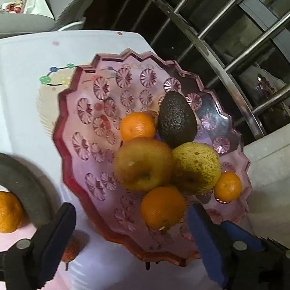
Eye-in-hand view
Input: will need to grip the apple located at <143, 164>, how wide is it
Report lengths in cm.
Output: 6.2 centimetres
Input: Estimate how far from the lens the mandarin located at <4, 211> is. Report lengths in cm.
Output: 13.9 centimetres
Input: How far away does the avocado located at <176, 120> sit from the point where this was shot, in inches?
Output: 9.5 inches
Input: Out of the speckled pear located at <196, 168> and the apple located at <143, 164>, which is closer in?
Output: the apple
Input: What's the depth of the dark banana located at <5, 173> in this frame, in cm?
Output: 15.9 centimetres
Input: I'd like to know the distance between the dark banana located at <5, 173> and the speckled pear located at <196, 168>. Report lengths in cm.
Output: 20.4 centimetres
